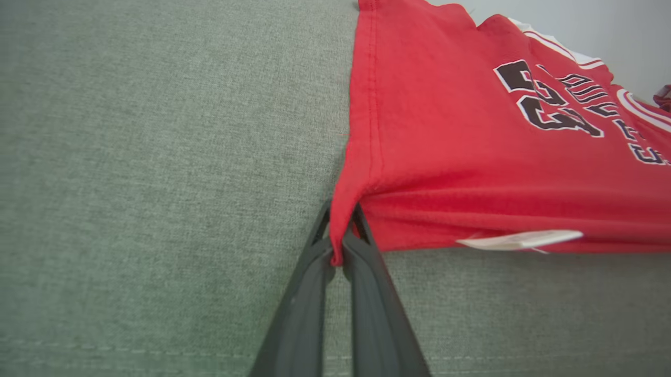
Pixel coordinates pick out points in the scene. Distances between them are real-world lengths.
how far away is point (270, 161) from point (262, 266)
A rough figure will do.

5 cm

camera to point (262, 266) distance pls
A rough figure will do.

11 cm

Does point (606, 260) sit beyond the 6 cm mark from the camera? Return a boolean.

True

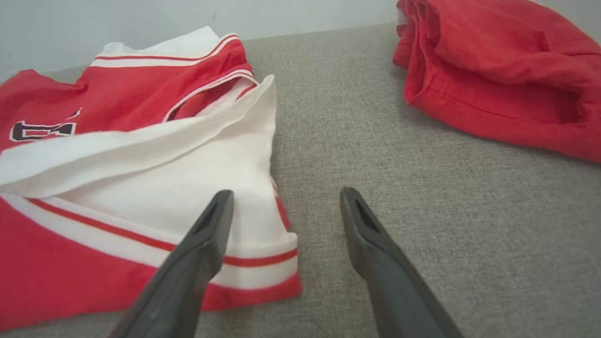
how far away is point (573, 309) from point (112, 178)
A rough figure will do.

21 cm

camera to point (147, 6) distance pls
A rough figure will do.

46 cm

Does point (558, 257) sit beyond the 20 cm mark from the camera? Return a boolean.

False

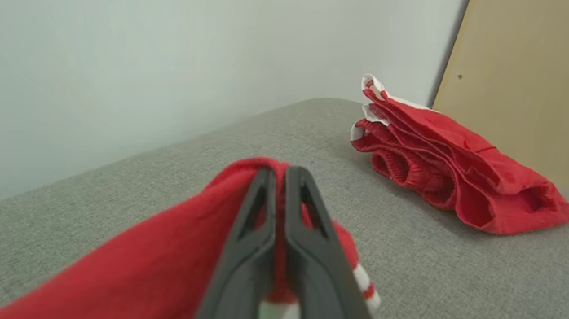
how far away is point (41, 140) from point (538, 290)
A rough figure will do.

49 cm

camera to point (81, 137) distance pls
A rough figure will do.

47 cm

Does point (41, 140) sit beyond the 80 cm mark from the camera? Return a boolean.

False

